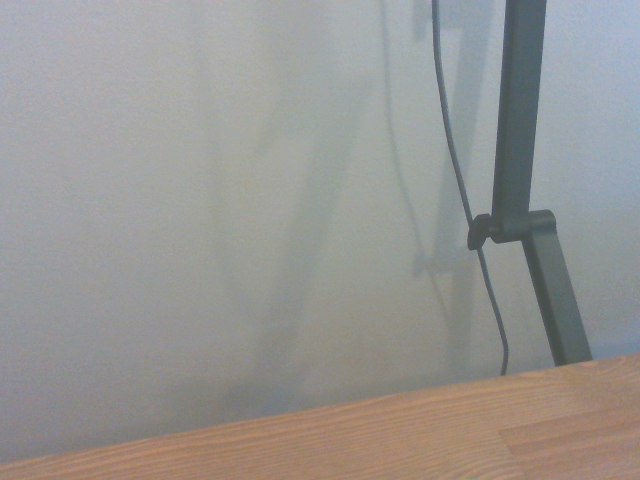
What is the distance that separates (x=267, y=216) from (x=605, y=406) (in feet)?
1.176

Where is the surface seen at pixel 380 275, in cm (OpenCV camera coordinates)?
(7.1, 4.2, 71.4)

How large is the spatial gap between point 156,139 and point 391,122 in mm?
228

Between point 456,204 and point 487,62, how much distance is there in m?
0.161

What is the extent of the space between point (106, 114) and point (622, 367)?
1.508 ft

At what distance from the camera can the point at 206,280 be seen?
65.2 centimetres

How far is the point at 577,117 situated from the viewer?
65.8cm

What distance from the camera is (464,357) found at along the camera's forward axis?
83.0 centimetres

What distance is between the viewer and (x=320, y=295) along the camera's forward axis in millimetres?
706

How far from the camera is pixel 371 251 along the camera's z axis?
27.20 inches

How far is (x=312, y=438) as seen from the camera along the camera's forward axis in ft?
1.196

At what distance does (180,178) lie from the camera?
58.1cm

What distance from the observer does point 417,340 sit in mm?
790

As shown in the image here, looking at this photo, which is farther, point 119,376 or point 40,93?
point 119,376

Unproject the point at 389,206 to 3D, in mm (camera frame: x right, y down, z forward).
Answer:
(76, -37, 664)

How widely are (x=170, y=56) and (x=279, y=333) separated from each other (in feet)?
1.129

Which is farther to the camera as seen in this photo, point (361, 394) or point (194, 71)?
point (361, 394)

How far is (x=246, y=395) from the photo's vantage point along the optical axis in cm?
76.1

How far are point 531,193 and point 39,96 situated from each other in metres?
0.517

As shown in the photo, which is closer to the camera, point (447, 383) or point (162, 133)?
point (162, 133)

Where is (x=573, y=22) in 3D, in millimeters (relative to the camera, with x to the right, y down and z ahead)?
(247, -213, 597)
